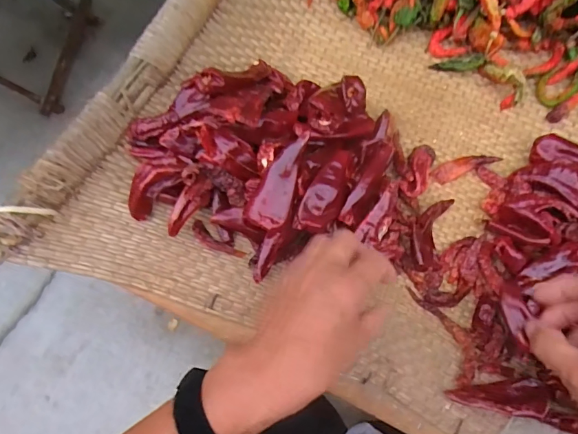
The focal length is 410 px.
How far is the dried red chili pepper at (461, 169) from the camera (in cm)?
44.8
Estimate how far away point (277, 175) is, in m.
0.35
